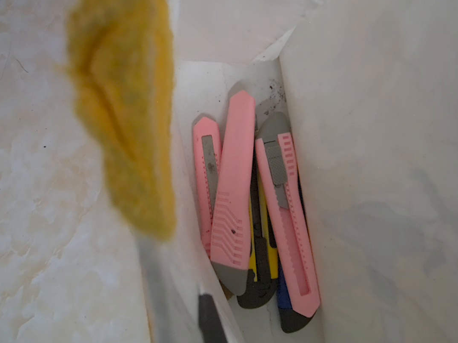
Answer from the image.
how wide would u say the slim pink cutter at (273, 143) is 0.028 m.
